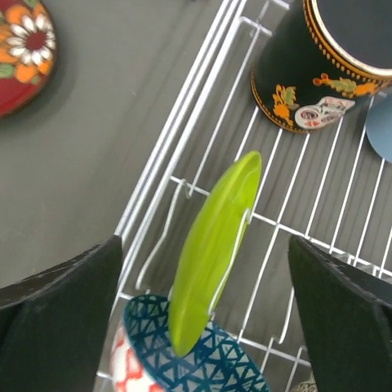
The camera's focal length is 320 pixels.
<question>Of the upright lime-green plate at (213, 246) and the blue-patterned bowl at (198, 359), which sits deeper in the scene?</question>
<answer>That's the blue-patterned bowl.</answer>
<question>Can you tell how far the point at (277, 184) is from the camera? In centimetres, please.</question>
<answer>Its depth is about 32.6 cm.</answer>
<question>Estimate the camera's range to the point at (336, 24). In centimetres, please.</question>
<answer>21.5 cm from the camera.</answer>
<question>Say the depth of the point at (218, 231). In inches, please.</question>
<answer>Depth: 7.4 in.</answer>
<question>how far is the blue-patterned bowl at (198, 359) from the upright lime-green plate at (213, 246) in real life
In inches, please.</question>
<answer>Best guess: 5.0 in.</answer>
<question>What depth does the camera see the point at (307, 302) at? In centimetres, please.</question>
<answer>Close to 11.0 cm.</answer>
